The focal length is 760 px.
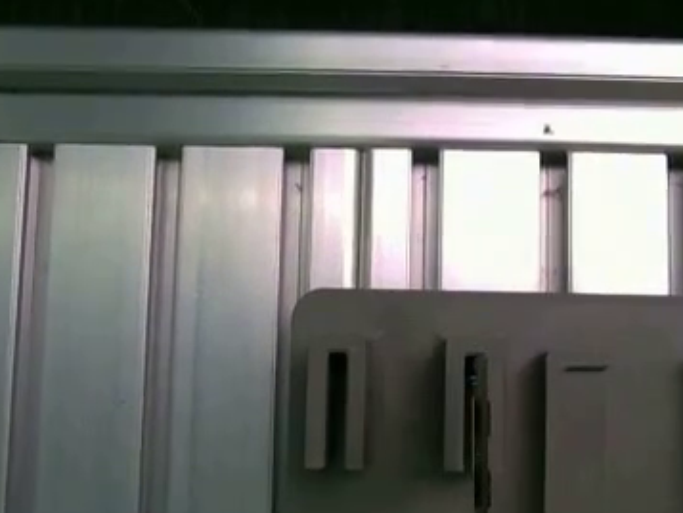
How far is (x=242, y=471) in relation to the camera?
22.2 centimetres

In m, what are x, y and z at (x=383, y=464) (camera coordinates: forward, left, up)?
(0.214, -0.012, -0.060)

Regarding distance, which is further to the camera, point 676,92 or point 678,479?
point 676,92

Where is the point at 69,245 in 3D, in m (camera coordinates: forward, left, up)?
(0.238, 0.080, 0.003)

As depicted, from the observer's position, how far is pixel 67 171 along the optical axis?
0.24 metres

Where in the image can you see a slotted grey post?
(462, 404)

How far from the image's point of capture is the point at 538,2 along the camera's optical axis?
3.326 ft

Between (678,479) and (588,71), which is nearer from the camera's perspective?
(678,479)

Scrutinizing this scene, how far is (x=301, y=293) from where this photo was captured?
230 mm

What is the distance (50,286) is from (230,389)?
62mm

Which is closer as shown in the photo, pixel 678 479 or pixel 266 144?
pixel 678 479

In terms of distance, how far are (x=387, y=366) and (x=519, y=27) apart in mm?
892

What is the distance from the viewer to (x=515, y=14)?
1.01m

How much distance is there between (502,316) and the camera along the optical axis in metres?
0.22

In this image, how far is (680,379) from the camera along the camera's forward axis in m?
0.21

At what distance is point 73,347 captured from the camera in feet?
0.76

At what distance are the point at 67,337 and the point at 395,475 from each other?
0.345 ft

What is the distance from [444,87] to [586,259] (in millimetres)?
68
